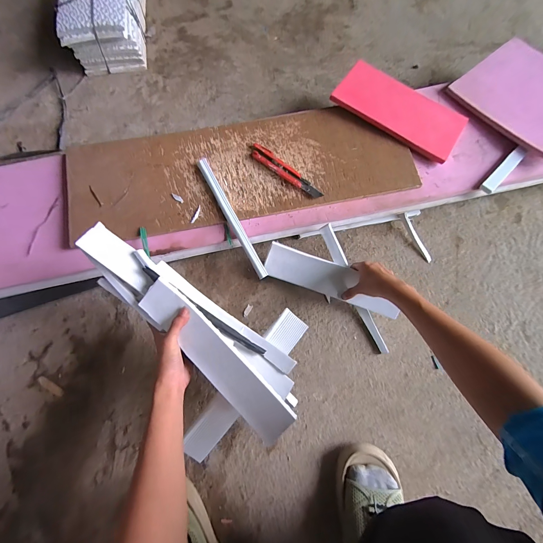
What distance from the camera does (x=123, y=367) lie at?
0.528 meters

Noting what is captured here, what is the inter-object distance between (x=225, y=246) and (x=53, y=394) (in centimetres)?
42.5

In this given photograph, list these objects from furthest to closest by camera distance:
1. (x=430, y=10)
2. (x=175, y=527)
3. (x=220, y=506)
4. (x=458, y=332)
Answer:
(x=430, y=10)
(x=220, y=506)
(x=458, y=332)
(x=175, y=527)

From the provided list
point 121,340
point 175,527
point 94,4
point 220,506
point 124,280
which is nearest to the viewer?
point 175,527

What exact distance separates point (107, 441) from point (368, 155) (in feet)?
2.434

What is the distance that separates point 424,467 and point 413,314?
0.305 metres

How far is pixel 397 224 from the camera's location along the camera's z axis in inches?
23.77

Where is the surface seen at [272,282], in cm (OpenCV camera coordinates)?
(0.2, 2.3, 57.3)

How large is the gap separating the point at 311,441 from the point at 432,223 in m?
0.510

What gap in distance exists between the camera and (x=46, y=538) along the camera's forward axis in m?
0.460

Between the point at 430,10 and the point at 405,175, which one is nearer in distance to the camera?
the point at 405,175

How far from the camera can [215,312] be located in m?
0.429

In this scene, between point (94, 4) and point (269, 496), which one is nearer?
point (269, 496)

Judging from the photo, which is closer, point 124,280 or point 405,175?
point 124,280

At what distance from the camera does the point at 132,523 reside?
26.0cm

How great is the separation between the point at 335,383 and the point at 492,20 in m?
1.055

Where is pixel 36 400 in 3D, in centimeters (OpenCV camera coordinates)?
(-43.7, 23.9, 51.2)

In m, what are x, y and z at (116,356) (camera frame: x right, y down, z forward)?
(-0.301, 0.166, 0.533)

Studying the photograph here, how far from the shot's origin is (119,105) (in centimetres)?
68.7

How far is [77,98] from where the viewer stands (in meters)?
0.691

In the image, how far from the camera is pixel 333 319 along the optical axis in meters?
0.555

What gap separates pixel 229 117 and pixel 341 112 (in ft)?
0.897

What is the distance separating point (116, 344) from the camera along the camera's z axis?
540 mm
